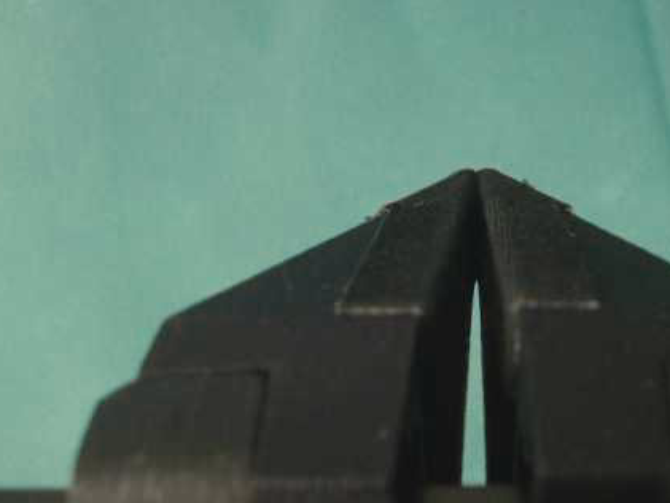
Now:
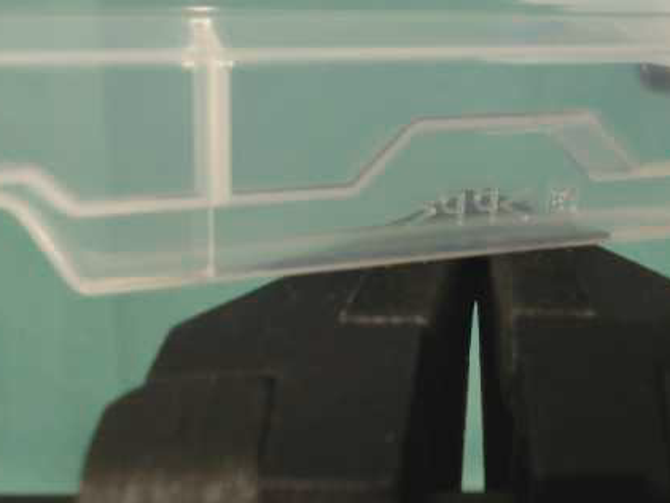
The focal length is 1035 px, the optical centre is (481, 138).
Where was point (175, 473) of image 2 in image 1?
on the gripper
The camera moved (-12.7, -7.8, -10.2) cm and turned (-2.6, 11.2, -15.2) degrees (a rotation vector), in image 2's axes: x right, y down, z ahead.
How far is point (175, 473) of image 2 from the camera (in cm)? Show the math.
In image 1: it moves with the camera, so can't triangulate
Depth ≈ 6.9 cm
